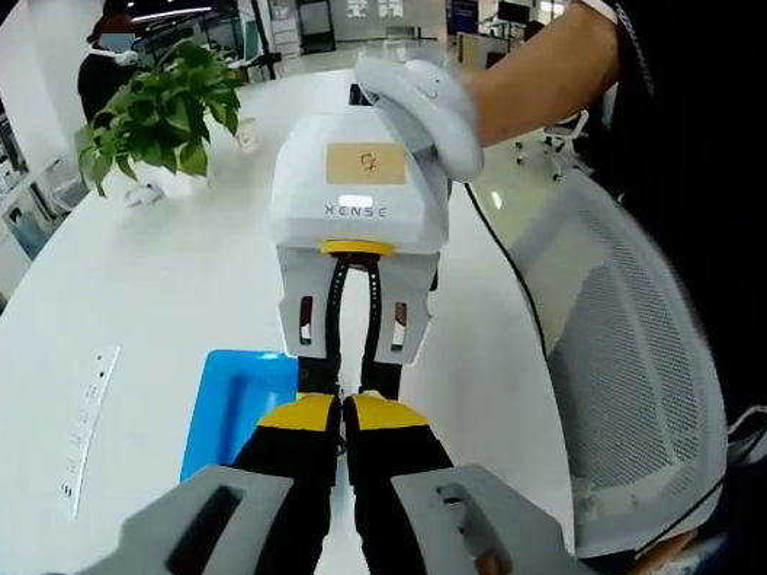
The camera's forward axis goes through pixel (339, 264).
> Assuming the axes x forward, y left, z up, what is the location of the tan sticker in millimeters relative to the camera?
(94, -6, 30)
